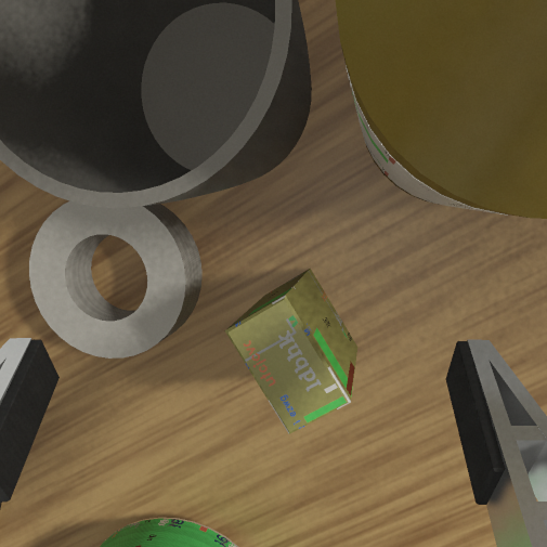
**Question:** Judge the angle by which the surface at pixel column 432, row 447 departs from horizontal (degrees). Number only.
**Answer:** 0

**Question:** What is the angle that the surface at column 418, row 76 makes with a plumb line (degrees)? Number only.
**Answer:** 32

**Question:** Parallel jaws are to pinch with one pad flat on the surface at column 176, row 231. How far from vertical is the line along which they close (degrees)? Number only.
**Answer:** 89

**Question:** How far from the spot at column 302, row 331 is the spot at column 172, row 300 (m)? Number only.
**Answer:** 0.07

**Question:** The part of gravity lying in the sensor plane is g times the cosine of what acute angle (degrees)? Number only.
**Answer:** 77

